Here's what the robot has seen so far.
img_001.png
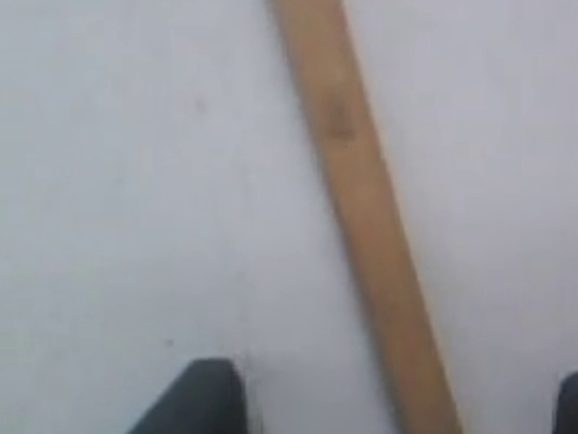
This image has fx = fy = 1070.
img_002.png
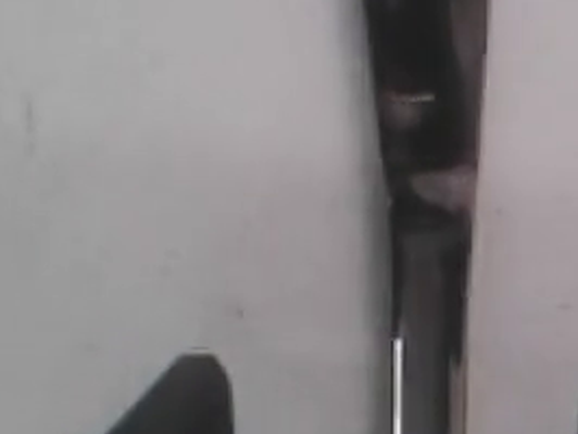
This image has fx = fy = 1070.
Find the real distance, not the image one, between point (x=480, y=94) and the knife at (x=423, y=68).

0.8 centimetres

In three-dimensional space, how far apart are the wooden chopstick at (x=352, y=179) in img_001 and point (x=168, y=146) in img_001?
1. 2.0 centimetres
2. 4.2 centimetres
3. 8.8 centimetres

1

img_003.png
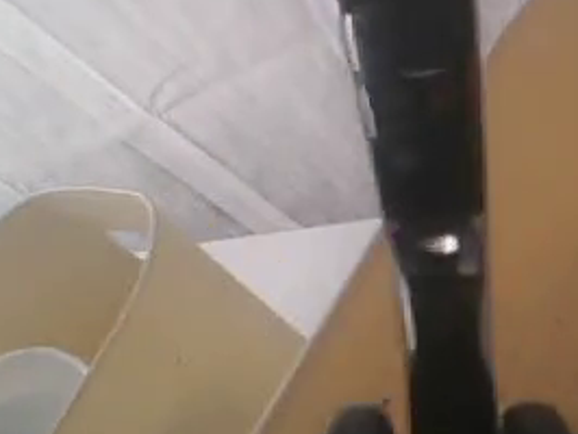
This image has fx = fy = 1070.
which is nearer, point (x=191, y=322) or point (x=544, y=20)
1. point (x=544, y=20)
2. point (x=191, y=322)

1

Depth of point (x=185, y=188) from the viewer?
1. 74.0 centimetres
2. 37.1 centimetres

1

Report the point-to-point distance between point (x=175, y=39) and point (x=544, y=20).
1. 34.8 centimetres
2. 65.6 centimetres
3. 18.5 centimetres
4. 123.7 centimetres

1

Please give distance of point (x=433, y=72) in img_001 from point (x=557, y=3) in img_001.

1.5 centimetres

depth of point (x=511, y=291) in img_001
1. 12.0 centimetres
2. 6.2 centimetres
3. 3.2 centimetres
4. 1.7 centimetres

1

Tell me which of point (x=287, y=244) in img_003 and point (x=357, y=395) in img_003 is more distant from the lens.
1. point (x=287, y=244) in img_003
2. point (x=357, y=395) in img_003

1

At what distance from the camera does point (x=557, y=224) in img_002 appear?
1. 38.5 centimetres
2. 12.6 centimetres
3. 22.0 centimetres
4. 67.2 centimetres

2

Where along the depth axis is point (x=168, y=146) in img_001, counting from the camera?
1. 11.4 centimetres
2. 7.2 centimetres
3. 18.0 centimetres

1

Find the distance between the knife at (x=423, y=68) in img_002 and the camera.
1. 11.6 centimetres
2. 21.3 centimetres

1

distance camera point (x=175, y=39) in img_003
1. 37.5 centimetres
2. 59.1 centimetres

2

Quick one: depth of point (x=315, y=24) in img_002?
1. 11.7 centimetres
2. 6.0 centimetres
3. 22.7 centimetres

1

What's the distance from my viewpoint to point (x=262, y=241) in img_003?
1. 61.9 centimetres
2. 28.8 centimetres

1

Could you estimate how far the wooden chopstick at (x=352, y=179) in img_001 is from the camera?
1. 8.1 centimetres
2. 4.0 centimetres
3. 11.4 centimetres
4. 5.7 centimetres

3

